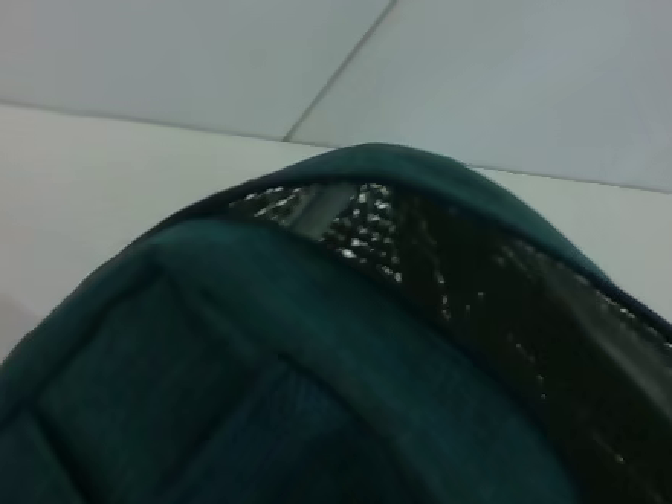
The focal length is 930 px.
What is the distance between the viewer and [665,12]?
23.44 inches

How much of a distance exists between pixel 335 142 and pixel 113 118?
15.1 cm

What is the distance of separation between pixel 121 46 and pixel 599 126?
0.397m

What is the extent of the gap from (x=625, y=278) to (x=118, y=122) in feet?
1.357

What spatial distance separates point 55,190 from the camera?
0.415 meters

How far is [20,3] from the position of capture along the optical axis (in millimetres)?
386

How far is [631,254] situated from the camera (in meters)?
0.742

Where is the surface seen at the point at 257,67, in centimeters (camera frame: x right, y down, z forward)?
(-4.1, -9.6, 48.1)

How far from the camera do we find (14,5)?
386mm

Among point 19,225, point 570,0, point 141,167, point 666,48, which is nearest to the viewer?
point 19,225

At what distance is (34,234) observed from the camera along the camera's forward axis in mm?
391

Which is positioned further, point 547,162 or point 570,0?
point 547,162

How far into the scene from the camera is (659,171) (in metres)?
0.814

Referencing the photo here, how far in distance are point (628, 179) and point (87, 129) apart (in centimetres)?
51.1

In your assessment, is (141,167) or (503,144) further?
(503,144)

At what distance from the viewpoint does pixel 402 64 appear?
530mm

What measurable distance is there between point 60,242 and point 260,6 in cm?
14.7

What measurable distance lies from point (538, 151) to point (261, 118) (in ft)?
0.851

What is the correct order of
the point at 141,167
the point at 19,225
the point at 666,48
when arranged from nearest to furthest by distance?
1. the point at 19,225
2. the point at 141,167
3. the point at 666,48

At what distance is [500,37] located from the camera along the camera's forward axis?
1.791 ft

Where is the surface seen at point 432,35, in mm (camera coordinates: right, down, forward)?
(54, -121, 519)

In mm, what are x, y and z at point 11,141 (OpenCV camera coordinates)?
(-146, -50, 417)
